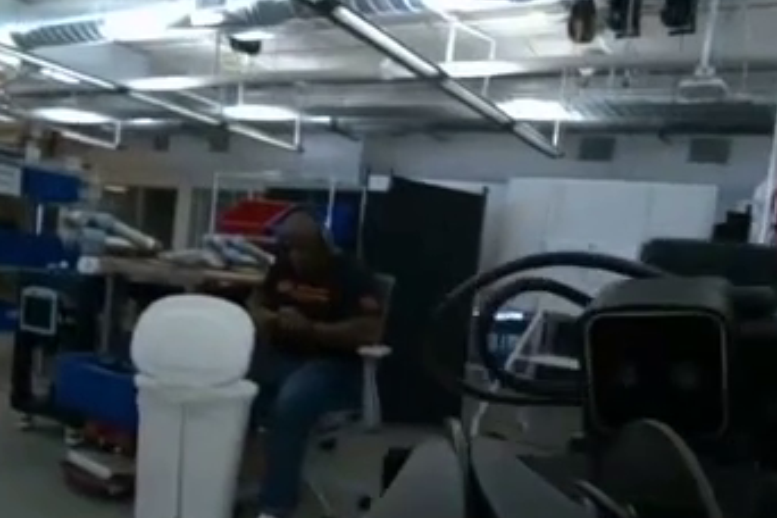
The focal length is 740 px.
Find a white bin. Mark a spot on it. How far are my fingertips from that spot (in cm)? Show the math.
Where the fingertips would meet: pixel (479, 477), depth ≈ 11.0 cm
White bin: pixel (191, 419), depth ≈ 270.9 cm
Forward = object depth - fingertip depth = 270.9 - 11.0 = 259.9 cm
Right of the fingertips ≈ -81.8 cm
Down from the fingertips ≈ 23.9 cm
Distance = √(forward² + right² + down²) = √(259.9² + (-81.8)² + 23.9²) = 273.5 cm
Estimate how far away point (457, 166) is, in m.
5.414
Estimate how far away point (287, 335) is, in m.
2.900
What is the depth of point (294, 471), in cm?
283.8
